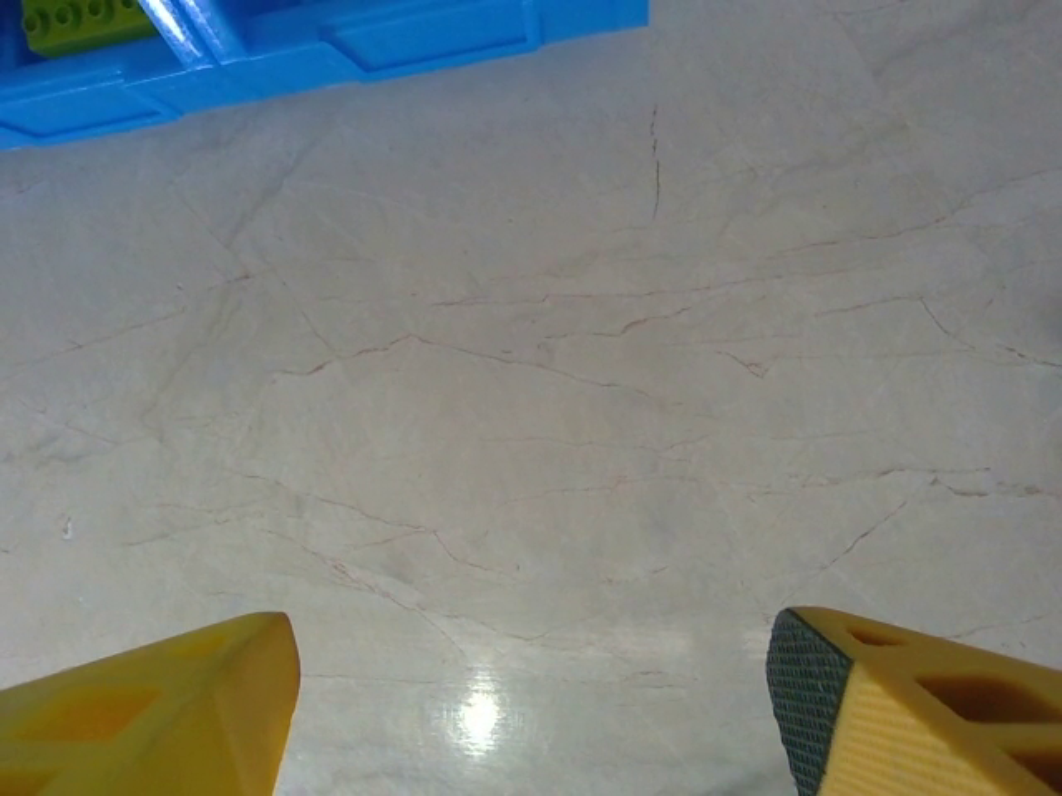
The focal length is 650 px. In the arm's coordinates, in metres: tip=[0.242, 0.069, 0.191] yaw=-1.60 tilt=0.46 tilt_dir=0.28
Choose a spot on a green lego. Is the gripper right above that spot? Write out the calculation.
Green lego: at (57, 25)
Going straight down, the gripper lands at: (598, 474)
Error right in the image: about -0.225 m
Error up in the image: about 0.194 m
Image right, in the arm's axes = (cos(yaw), sin(yaw)) = (cos(-1.60), sin(-1.60)) = (-0.029, -1.000)
Image up, in the arm's axes = (-sin(yaw), cos(yaw)) = (1.000, -0.029)
Move = error right * image right + error up * image up = -0.225 * (-0.029, -1.000) + 0.194 * (1.000, -0.029) = (0.201, 0.219) m
Goal = tip + move = (0.242, 0.069) + (0.201, 0.219) = (0.443, 0.288) m
Distance to move = sqrt(0.201^2 + 0.219^2) = 0.297 m
Lined up (within 0.02 m)? 0.297 >= 0.02, so no
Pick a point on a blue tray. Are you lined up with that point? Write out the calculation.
Blue tray: at (216, 53)
Going straight down, the gripper lands at: (598, 474)
Error right in the image: about -0.128 m
Error up in the image: about 0.156 m
Image right, in the arm's axes = (cos(yaw), sin(yaw)) = (cos(-1.60), sin(-1.60)) = (-0.029, -1.000)
Image up, in the arm's axes = (-sin(yaw), cos(yaw)) = (1.000, -0.029)
Move = error right * image right + error up * image up = -0.128 * (-0.029, -1.000) + 0.156 * (1.000, -0.029) = (0.160, 0.123) m
Goal = tip + move = (0.242, 0.069) + (0.160, 0.123) = (0.402, 0.192) m
Distance to move = sqrt(0.160^2 + 0.123^2) = 0.202 m
Lined up (within 0.02 m)? 0.202 >= 0.02, so no
